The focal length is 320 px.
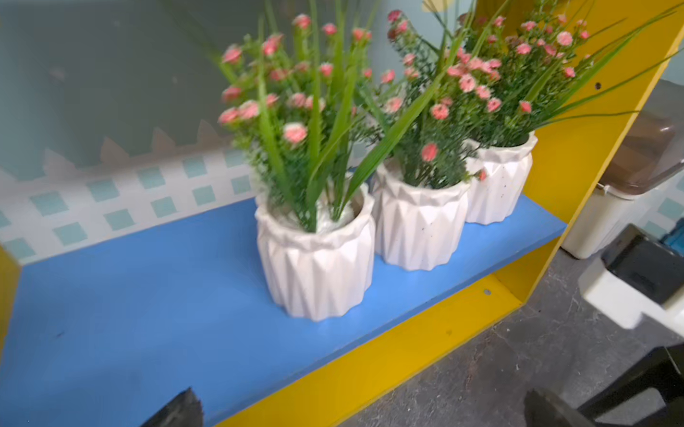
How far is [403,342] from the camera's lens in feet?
1.227

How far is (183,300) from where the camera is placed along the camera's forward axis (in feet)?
0.875

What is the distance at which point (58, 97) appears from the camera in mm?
398

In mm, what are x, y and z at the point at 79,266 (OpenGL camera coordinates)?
(-228, -44, -293)

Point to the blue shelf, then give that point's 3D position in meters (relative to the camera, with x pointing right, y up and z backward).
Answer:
(134, 308), at (-0.163, -0.071, -0.261)

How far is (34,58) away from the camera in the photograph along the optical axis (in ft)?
1.224

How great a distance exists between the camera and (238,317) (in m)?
0.254

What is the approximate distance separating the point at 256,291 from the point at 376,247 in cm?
11.2

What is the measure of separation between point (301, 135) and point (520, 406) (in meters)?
0.357

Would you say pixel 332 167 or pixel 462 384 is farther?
pixel 462 384

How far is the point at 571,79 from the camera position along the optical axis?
251 mm

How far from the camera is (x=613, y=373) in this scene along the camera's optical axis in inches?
13.87

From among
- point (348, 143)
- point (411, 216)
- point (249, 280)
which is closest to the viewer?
point (348, 143)

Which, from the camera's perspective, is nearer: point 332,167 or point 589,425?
point 589,425

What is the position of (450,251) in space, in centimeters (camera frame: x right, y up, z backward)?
(10.0, -3.3, -28.7)

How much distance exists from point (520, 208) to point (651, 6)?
186 millimetres

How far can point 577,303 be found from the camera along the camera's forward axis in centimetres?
42.4

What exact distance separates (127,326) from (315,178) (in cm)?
18.5
